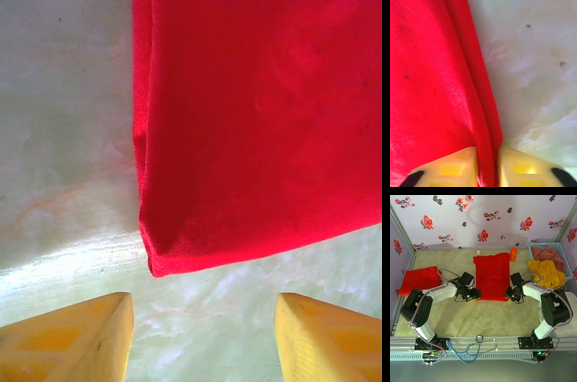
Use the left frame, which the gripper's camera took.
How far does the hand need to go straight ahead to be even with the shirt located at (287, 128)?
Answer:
The shirt located at (287, 128) is 0.060 m ahead.
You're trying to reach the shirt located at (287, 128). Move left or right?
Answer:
From what I can see, right.
